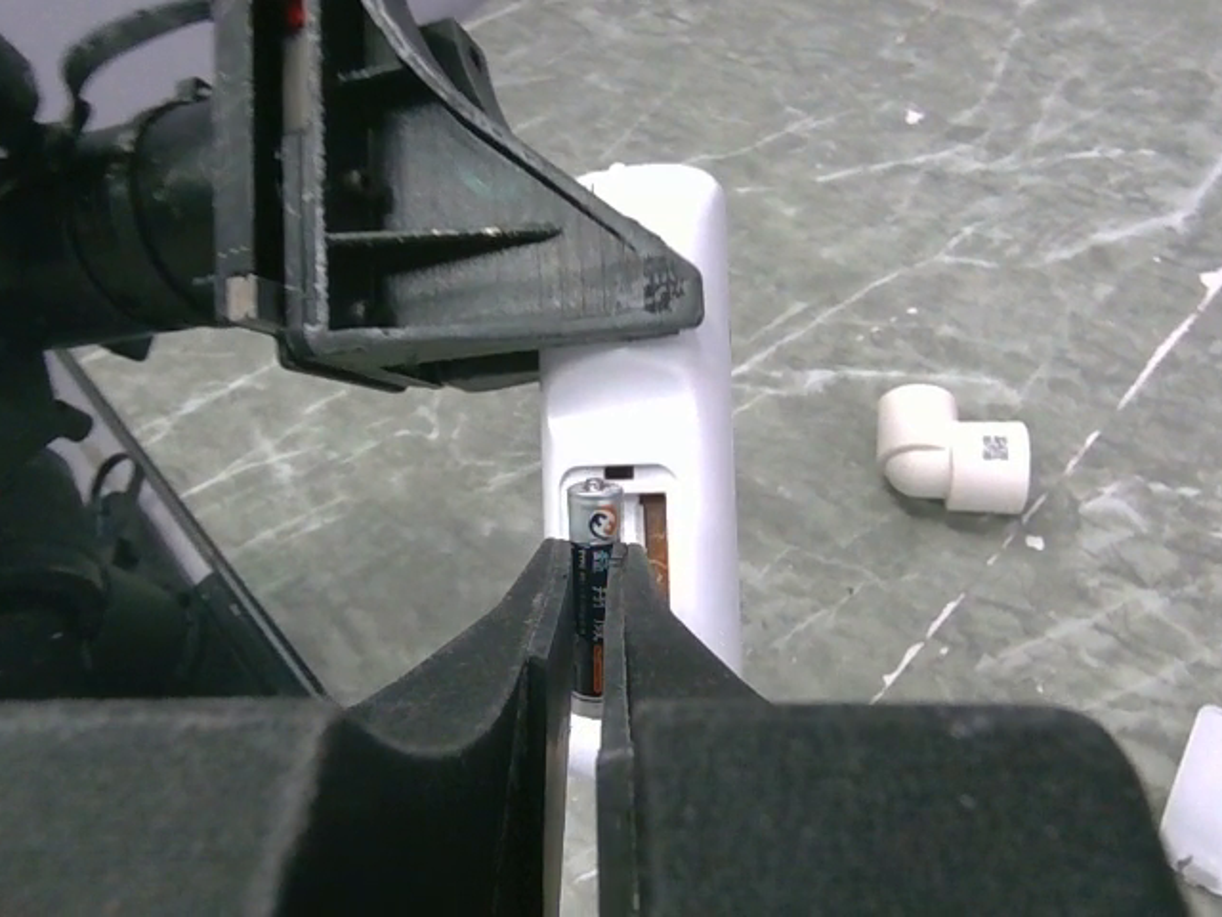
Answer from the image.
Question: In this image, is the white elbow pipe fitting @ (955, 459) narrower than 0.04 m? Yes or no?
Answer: No.

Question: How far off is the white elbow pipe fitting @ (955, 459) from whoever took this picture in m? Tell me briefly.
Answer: It's roughly 0.329 m from the lens.

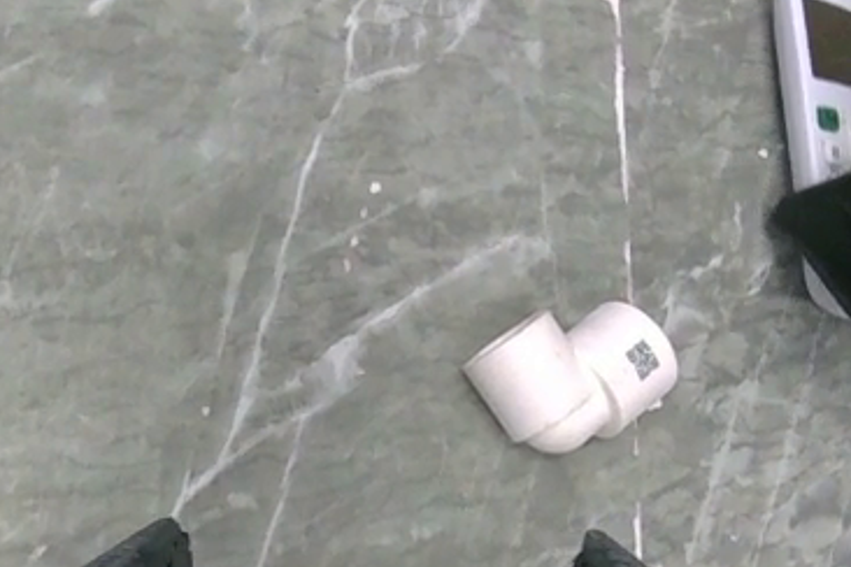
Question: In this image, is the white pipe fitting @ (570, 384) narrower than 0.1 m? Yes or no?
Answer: Yes.

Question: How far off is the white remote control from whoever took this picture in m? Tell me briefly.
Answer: It's roughly 0.391 m from the lens.

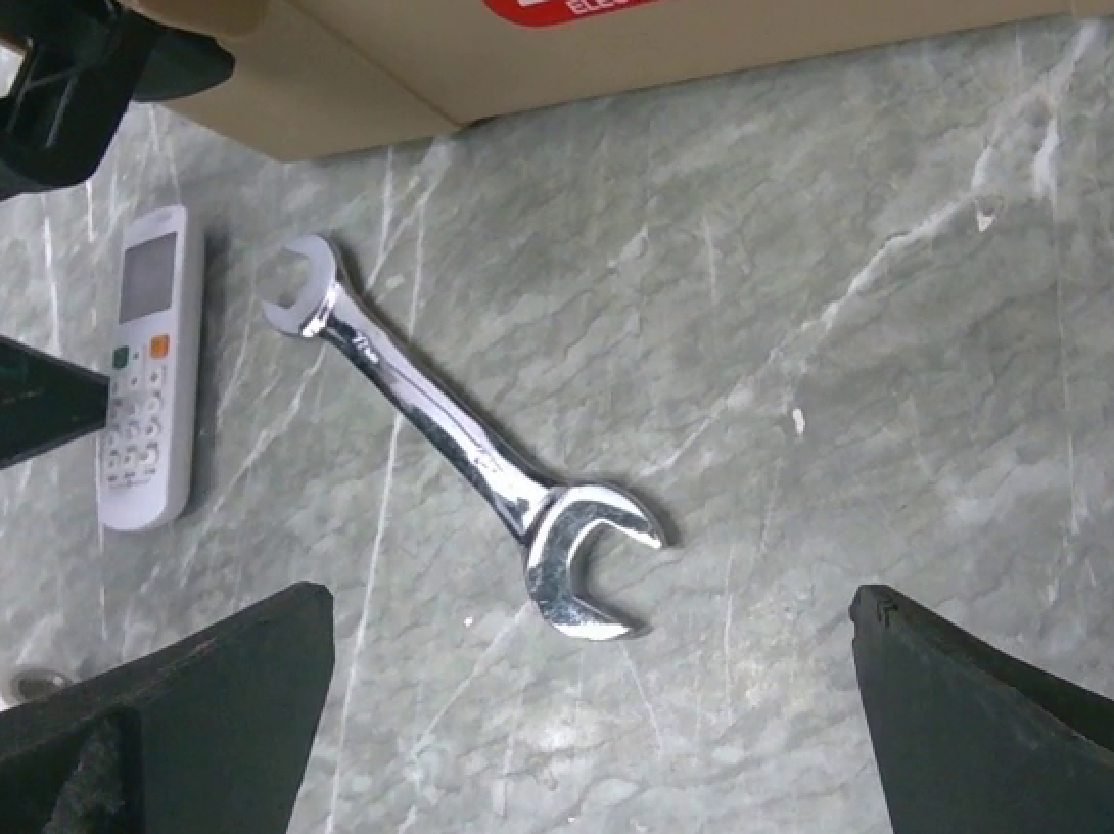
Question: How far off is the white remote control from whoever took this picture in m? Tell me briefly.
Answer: It's roughly 0.372 m from the lens.

